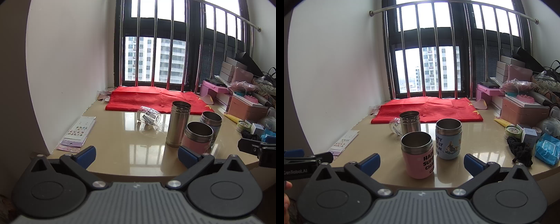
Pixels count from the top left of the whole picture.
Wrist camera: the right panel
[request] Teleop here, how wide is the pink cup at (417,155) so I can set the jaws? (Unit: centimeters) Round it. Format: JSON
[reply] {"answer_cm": 8}
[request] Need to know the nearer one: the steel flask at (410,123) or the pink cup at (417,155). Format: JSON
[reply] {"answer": "pink cup"}
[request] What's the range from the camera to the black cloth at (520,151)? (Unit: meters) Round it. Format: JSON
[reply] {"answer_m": 0.33}
